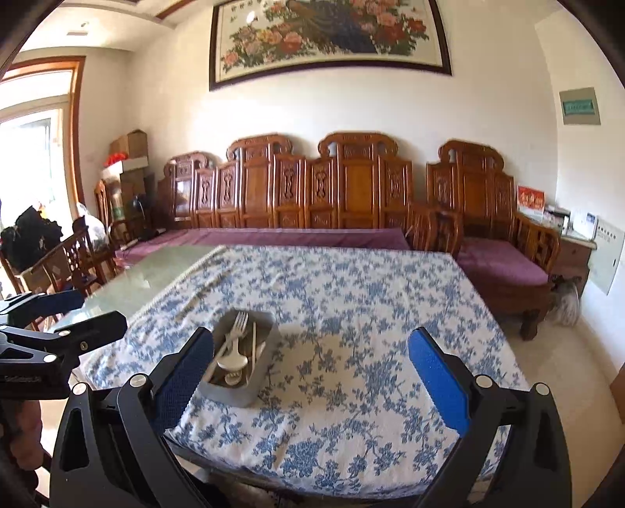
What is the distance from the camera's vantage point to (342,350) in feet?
1.483

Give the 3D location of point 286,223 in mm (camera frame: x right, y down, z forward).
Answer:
(-180, -206, 1636)

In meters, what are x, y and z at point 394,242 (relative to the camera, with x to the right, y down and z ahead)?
(0.452, -0.067, 1.280)

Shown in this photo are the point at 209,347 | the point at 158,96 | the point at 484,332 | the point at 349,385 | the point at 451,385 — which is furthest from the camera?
the point at 158,96

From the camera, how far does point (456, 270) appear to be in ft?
2.393

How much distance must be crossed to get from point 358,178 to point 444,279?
0.985 m

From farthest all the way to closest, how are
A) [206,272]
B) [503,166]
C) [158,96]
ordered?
[158,96] → [503,166] → [206,272]

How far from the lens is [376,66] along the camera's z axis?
1.231 metres

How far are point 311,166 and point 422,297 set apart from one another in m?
1.208

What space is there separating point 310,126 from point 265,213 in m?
0.691

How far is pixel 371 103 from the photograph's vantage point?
135.1 centimetres

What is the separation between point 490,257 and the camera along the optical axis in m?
1.006

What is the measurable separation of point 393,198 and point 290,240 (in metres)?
0.708

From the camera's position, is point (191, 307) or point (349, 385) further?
point (191, 307)

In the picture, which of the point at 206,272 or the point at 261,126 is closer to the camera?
the point at 206,272

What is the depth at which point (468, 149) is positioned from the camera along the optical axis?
1259mm

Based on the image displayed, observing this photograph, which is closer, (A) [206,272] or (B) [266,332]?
(B) [266,332]

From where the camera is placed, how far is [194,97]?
1.544 meters

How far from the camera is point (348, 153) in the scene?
4.827ft

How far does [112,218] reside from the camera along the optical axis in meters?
1.537

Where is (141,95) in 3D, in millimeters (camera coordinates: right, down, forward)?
(-1736, -1655, 1588)

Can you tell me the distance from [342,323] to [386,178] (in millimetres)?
1189

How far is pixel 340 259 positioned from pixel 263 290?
0.311m
